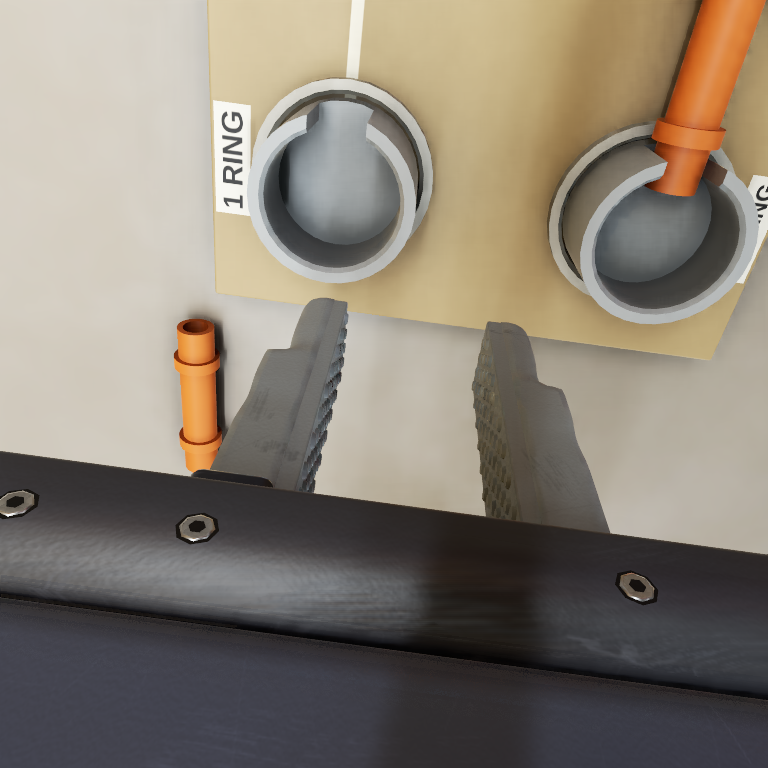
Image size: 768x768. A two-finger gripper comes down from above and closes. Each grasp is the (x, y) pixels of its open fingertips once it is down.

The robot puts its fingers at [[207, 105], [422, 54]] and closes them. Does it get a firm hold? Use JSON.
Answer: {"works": false, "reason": "slips"}

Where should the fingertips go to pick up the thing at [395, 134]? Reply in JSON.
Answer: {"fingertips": [[242, 114], [442, 227]]}

